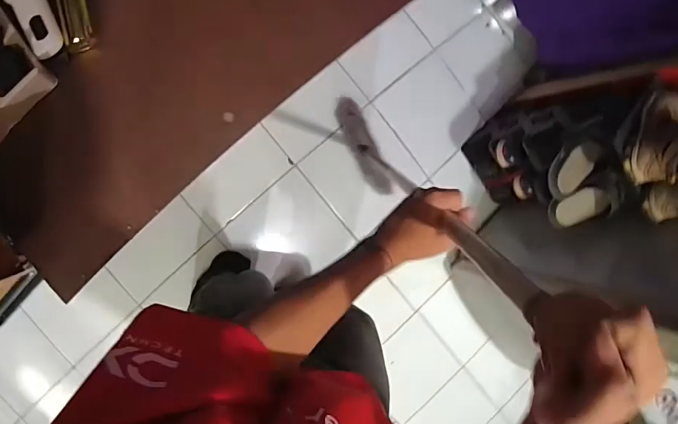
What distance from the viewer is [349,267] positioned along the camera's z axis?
0.463 m

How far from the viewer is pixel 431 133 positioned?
4.641ft

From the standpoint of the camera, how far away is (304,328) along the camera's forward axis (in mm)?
409

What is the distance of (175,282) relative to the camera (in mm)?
1206

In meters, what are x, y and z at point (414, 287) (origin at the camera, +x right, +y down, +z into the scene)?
(0.234, 0.233, 1.388)

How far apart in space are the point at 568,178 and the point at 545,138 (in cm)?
16.2

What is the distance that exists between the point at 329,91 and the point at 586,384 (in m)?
1.218

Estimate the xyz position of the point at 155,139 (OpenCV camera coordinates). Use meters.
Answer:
(-0.191, -0.076, 0.444)

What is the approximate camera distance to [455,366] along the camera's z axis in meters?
1.418

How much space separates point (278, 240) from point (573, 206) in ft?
2.600

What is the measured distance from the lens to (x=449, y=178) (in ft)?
4.682

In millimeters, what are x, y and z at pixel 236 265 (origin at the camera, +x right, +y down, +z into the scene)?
(-283, 147, 1227)

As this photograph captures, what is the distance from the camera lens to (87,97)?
16.63 inches

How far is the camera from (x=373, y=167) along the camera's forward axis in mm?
1295

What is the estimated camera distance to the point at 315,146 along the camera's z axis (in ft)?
4.259
